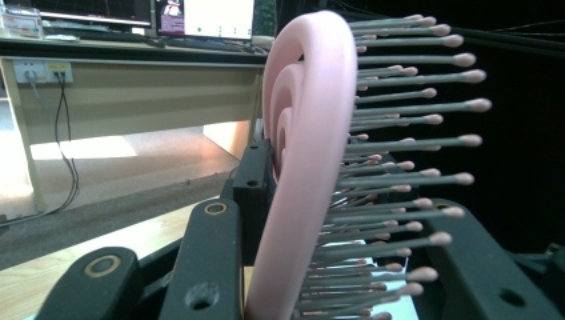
What's the z-distance of the spot at pixel column 252, row 38 from the camera? I need it in m. 2.04
What's the z-distance of the spot at pixel column 511, row 202 from the camera? I need it in m. 1.03
What's the z-distance of the spot at pixel column 164, row 210 from the camera? I need it in m. 1.51
What's the z-distance of the spot at pixel column 529, row 135 from the camera? I need it in m. 0.95
What's the z-distance of the spot at pixel column 28, row 115 from the camera? I need it in m. 1.15
What's the z-distance of the spot at pixel column 3, row 102 from the camera? I need it in m. 2.34
From the camera, how far is the spot at pixel column 208, row 156? I need it in m. 2.06
Say how far the spot at pixel column 529, row 135 is from the spot at pixel column 3, row 102. I need it in m. 3.40
